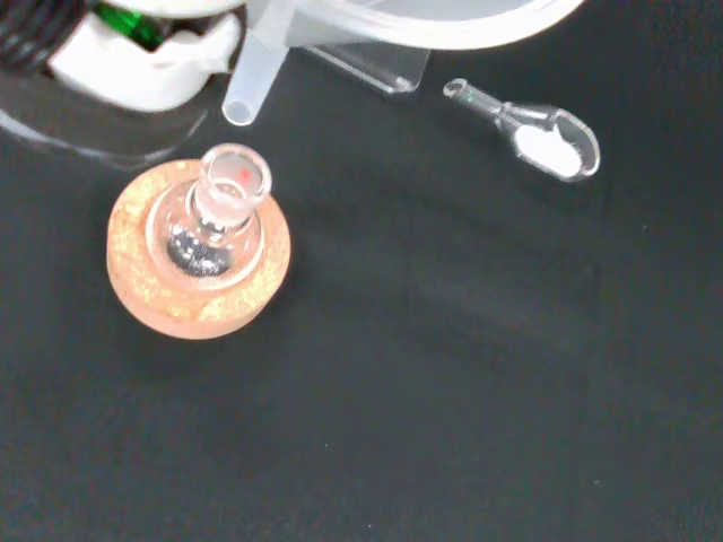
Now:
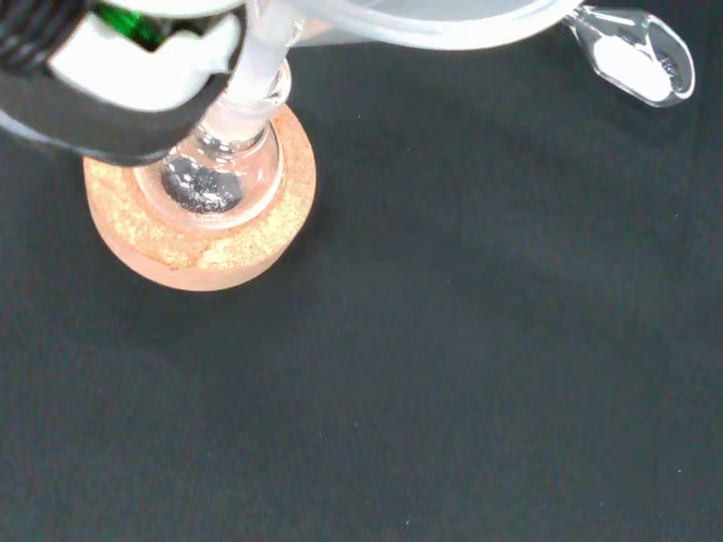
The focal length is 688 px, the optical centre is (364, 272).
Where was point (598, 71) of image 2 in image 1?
[519, 154]
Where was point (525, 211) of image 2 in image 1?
[463, 269]
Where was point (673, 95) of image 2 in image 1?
[582, 172]
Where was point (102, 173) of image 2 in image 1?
[123, 248]
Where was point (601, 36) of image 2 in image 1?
[520, 126]
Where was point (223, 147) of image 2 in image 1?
[217, 227]
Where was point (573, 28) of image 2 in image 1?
[497, 121]
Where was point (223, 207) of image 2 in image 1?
[216, 272]
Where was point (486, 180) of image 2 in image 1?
[430, 244]
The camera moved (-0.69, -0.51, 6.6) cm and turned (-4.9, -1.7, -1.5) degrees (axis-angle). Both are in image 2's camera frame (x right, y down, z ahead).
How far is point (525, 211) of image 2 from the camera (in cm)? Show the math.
Match in image 1: (463, 269)
Lens distortion: small
Without the rotation = (463, 269) rotated by (4.9, 1.7, 1.5) degrees = (485, 213)
Disparity in x = 485 - 525 = -40 px
Pixels from centre = 485 - 364 = 121 px
Depth = (focal length * move right - pixels from centre * move ahead) / disparity = (688 * (-0.69) - 121 * 6.6) / (-40) = (-474.72 - 798.6) / (-40) = -1273.32 / (-40) = 31.8 cm
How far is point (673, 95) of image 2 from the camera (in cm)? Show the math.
Match in image 1: (582, 172)
Lens distortion: small
Without the rotation = (582, 172) rotated by (4.9, 1.7, 1.5) degrees = (612, 116)
Disparity in x = 612 - 673 = -61 px
Pixels from centre = 612 - 364 = 248 px
Depth = (focal length * move right - pixels from centre * move ahead) / disparity = (688 * (-0.69) - 248 * 6.6) / (-61) = (-474.72 - 1636.8) / (-61) = -2111.52 / (-61) = 34.6 cm
